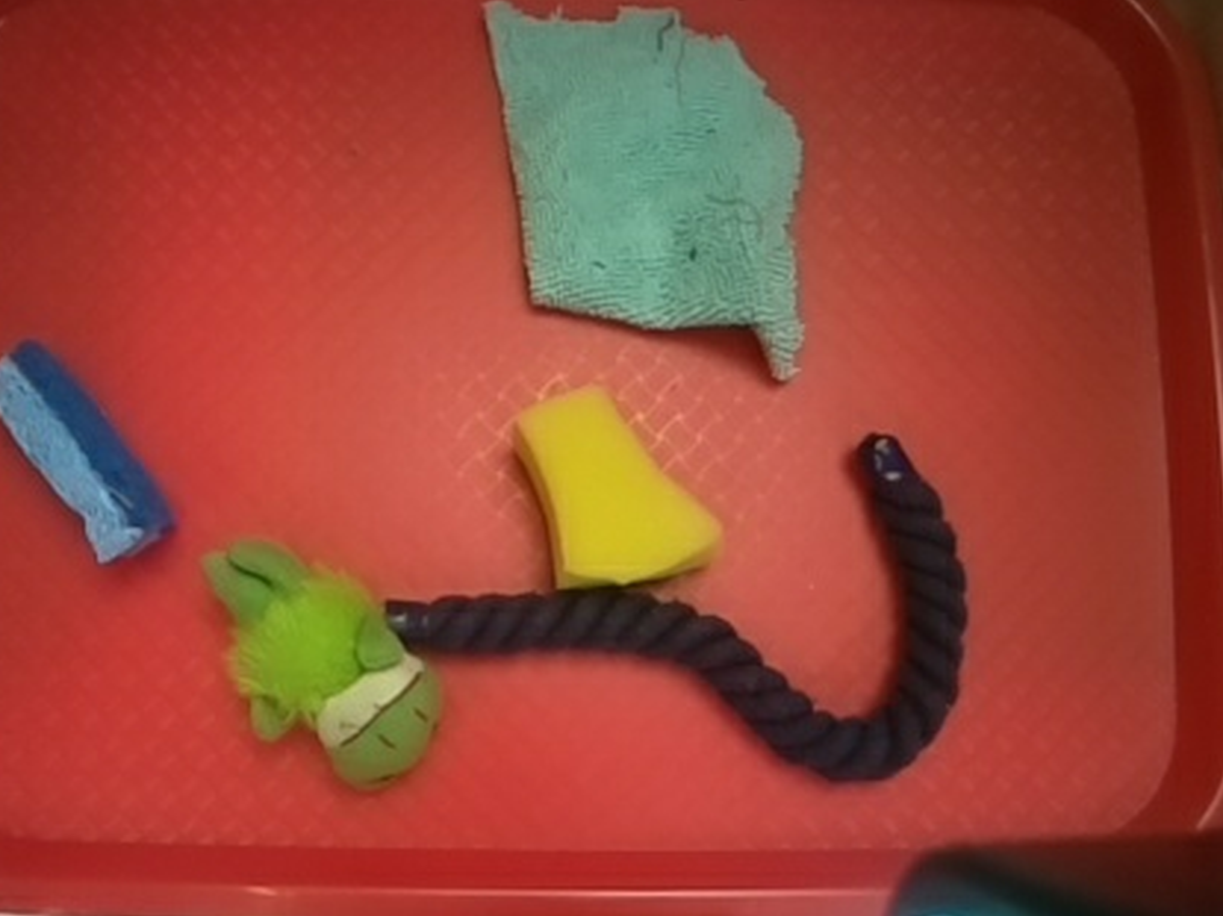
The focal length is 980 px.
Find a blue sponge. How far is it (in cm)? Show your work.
Pixel: (78, 449)
Endpoints: (41, 476), (111, 427)
Size in the image = sqrt((111 - 41)**2 + (476 - 427)**2) = 85 px
True size ~ 2.3 cm
Distance = focal length * true size / size in the image = 980 * 2.3 / 85 = 26.5 cm
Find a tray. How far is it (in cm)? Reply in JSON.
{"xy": [508, 855], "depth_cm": 26.5}
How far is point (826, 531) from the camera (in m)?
0.274
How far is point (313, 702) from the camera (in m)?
0.243
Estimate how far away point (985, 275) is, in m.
0.281
